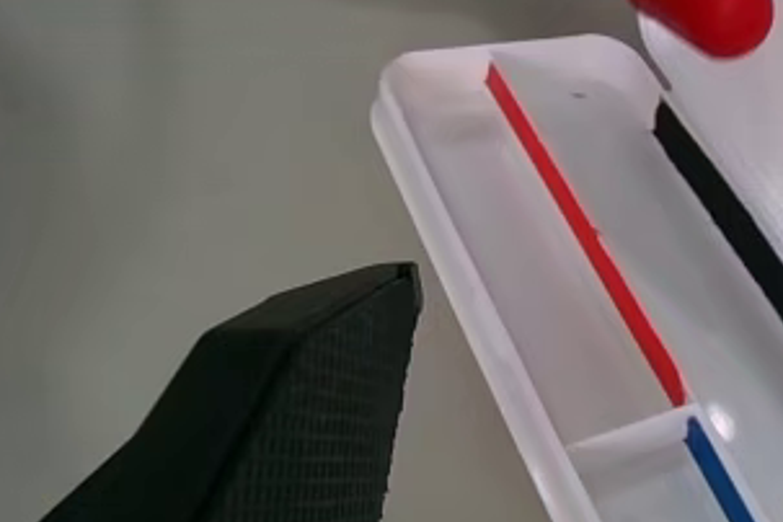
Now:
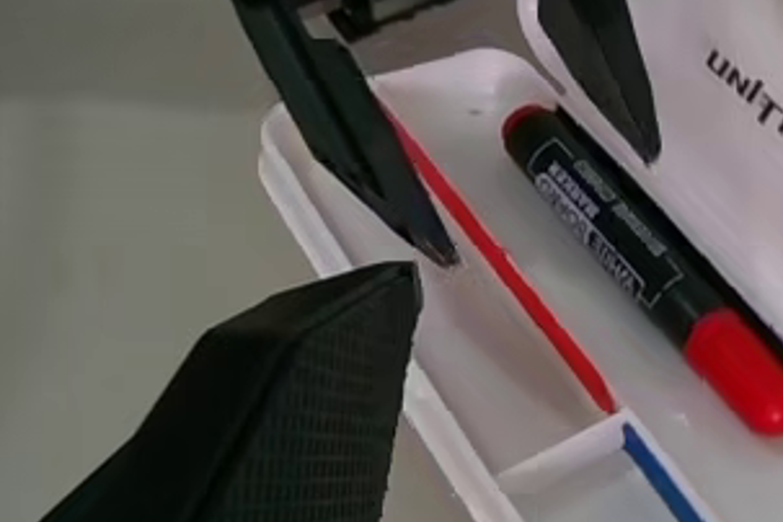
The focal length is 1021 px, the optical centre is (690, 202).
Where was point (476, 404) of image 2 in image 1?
[550, 375]
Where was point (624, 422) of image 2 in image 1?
[690, 415]
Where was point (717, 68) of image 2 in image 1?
out of view
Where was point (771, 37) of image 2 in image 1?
out of view
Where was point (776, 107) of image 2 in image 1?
out of view
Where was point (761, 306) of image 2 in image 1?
out of view
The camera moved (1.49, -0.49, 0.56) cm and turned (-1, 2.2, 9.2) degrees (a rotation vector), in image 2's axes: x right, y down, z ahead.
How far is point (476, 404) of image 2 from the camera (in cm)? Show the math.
Match in image 1: (550, 375)
Lens distortion: small
With the camera's turn undone = (550, 375) rotated by (1, -2.2, -9.2) degrees = (539, 381)
Disparity in x = 539 − 476 = 63 px
Pixels from centre = 539 − 690 = -151 px
Depth = (focal length × move right − pixels from centre × move ahead) / disparity = (1021 × 1.49 − (-151) × 0.56) / 63 = (1521.29 − (-84.56)) / 63 = 1605.85 / 63 = 25.5 cm
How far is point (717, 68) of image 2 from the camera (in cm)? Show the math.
Match in image 1: out of view, so can't triangulate
Depth ≈ 26.8 cm
